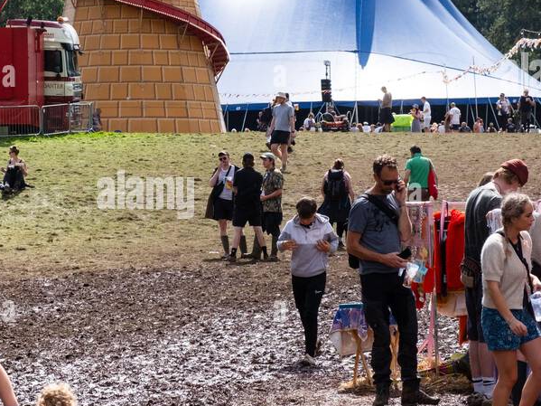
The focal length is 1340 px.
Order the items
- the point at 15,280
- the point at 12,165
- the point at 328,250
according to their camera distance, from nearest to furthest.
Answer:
the point at 328,250
the point at 15,280
the point at 12,165

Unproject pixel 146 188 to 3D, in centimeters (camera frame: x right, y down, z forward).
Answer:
(-242, -29, 2623)

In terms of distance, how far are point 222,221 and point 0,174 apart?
8.11 m

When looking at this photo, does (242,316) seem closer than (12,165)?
Yes

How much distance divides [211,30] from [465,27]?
21.4 m

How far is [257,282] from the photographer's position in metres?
17.3

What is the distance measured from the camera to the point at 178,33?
37.7 metres

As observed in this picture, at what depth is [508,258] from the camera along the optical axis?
881cm

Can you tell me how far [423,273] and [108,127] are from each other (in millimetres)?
27374

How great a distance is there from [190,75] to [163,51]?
1.02 metres

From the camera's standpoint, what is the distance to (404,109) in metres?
48.9

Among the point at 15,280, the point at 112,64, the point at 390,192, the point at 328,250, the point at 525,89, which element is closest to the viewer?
the point at 390,192

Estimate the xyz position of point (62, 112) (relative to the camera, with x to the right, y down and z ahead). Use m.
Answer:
(-5.19, -2.27, 33.39)

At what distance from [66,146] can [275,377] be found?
19319 mm

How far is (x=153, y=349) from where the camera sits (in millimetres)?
13059

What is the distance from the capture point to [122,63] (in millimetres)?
37294

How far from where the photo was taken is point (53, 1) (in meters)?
71.8

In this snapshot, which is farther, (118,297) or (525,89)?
(525,89)

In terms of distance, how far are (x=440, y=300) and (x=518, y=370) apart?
1037 millimetres

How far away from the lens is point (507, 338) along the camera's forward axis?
8.80m

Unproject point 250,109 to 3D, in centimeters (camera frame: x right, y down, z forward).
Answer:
(-74, -343, 4981)

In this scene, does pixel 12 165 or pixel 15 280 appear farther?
pixel 12 165

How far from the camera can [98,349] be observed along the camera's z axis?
13.1 meters
